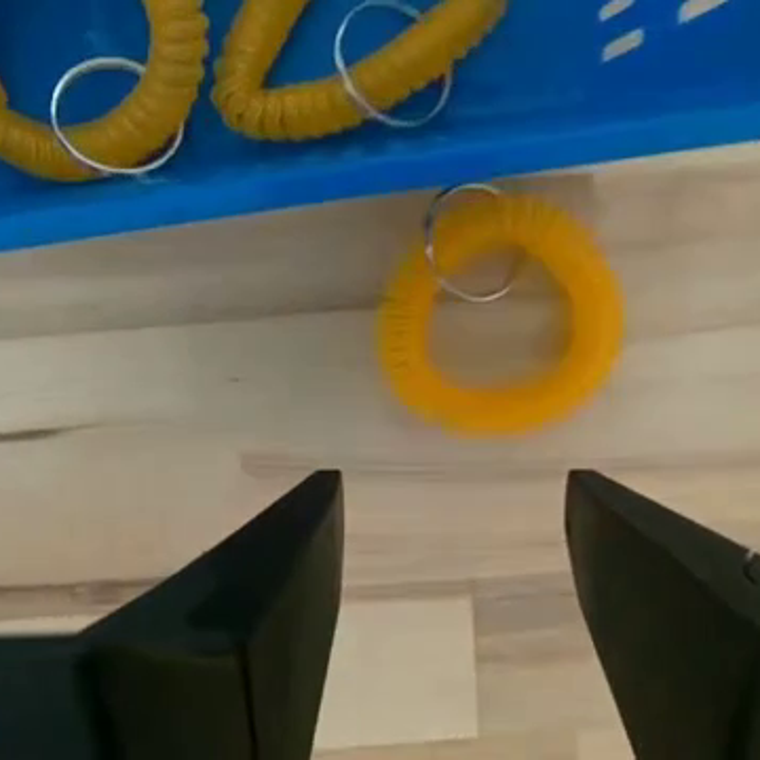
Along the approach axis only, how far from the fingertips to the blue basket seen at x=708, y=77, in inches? That'd be 0.4 inches.
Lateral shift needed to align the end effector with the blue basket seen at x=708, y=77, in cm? Roughly 3.5 centimeters right for the blue basket seen at x=708, y=77.
